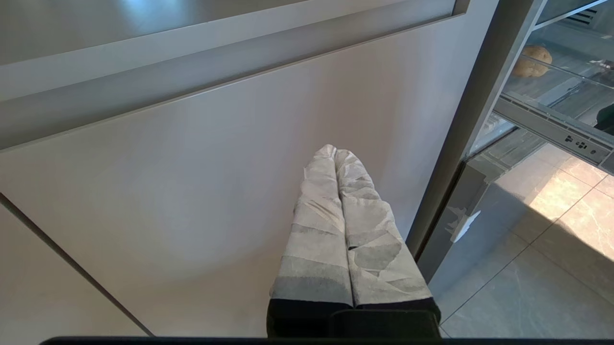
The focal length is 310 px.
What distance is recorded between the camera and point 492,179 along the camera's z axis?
0.578m

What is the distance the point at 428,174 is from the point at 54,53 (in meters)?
0.587

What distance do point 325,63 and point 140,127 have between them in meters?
0.168

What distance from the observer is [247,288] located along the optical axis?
44.6 centimetres

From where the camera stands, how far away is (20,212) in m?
0.203

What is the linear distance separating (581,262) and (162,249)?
1689 mm

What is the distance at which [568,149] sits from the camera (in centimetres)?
50.6

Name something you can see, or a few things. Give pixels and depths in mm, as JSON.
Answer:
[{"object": "beige cabinet door", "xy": [192, 191], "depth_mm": 282}]

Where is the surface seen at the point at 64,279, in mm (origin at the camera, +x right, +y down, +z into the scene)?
(-199, 84, 254)

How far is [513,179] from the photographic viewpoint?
663mm

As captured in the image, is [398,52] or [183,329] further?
[183,329]

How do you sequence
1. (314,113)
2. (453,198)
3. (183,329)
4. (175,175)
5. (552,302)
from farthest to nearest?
(552,302)
(453,198)
(183,329)
(314,113)
(175,175)

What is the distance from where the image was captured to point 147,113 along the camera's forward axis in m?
0.216

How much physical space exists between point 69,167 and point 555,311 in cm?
155.7

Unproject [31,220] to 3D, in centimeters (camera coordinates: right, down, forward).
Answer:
(-18.8, 2.9, 21.0)

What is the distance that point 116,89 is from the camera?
20.1 cm

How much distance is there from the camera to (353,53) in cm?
30.1

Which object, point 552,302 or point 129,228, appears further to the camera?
point 552,302
